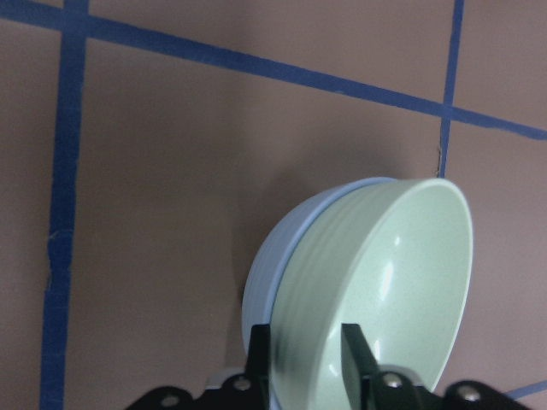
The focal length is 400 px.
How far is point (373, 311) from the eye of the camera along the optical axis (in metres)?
0.238

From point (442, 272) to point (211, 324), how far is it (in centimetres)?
13.2

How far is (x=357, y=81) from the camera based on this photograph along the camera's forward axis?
0.247 metres

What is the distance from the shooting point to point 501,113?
31.5cm

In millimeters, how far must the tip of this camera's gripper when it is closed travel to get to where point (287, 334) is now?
15

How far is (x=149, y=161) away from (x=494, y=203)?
273 mm

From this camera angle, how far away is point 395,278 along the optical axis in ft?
0.775

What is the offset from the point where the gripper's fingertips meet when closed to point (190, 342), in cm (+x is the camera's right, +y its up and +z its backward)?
(-5.9, -1.6, -5.3)

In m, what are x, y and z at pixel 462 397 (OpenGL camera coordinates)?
(0.048, -0.049, -0.102)

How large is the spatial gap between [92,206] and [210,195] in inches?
2.25

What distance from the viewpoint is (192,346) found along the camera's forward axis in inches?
8.44

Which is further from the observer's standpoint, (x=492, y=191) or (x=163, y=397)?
(x=492, y=191)

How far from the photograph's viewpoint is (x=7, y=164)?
0.168m

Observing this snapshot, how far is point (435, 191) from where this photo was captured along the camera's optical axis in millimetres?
188

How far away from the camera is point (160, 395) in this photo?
0.343 ft

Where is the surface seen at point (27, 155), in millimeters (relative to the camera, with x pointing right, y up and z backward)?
(-107, 22, -171)

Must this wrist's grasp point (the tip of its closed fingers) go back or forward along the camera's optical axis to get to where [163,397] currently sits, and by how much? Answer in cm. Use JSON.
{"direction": "back", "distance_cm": 5.6}

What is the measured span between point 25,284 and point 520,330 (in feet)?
1.287

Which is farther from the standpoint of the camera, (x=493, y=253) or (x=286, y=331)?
(x=493, y=253)

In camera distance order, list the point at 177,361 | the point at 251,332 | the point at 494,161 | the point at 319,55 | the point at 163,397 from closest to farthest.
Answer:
the point at 163,397 < the point at 251,332 < the point at 177,361 < the point at 319,55 < the point at 494,161

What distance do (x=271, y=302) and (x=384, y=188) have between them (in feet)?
0.220

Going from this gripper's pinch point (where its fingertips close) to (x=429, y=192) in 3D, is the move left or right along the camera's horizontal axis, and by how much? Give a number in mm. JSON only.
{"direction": "right", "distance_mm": 60}

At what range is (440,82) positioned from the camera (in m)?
0.280

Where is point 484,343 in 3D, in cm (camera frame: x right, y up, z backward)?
(17.8, -11.7, -33.8)

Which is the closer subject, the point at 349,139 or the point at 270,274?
the point at 270,274

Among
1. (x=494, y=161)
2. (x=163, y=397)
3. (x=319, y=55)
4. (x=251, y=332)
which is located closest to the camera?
(x=163, y=397)

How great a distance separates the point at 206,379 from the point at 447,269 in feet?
0.485
